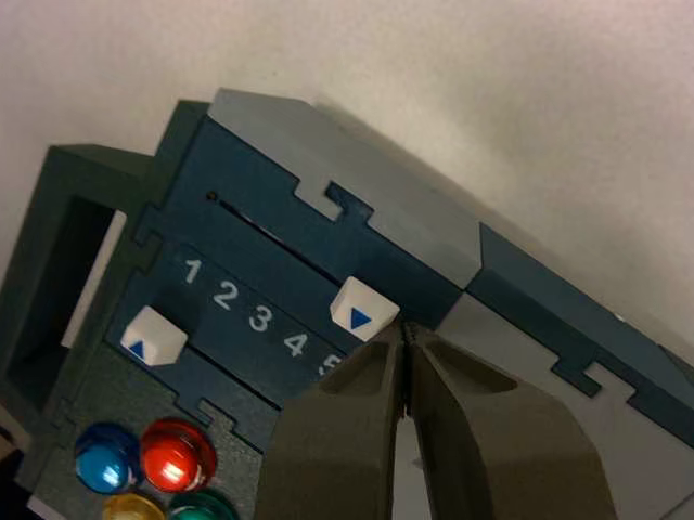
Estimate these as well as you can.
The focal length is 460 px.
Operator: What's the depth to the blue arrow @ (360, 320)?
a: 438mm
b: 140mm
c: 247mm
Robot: b
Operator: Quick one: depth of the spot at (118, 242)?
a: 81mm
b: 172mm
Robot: b
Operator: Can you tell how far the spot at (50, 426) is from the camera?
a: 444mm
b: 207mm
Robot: b
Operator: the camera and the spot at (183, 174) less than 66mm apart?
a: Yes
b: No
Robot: b
